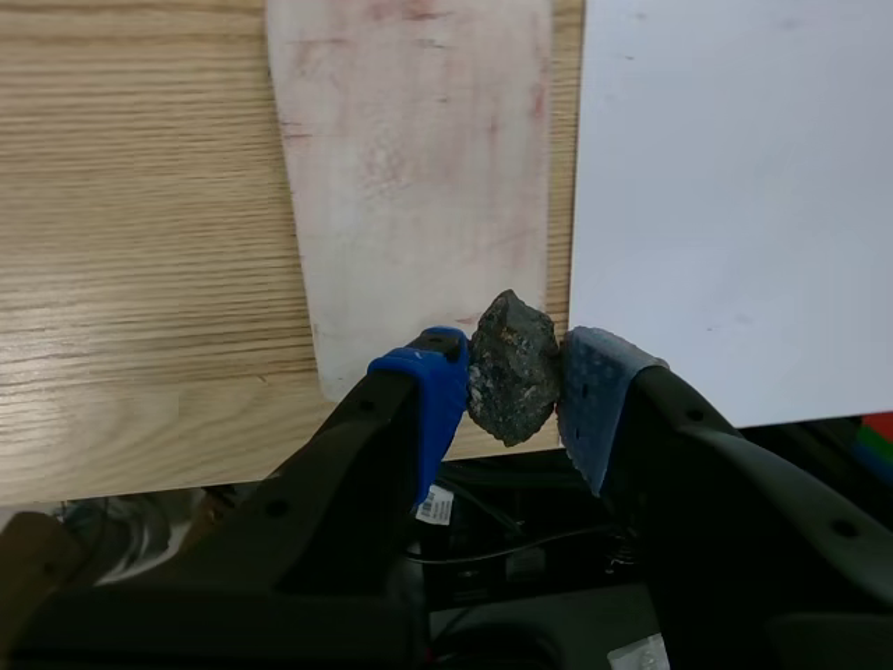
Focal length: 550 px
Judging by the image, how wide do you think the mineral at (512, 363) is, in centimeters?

2.2 cm.

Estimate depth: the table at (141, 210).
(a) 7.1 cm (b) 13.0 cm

(b)

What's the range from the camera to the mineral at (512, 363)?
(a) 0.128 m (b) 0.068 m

(a)

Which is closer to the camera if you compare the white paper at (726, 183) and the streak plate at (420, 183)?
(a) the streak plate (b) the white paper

(a)

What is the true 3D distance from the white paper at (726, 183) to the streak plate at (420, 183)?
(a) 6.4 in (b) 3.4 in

(b)

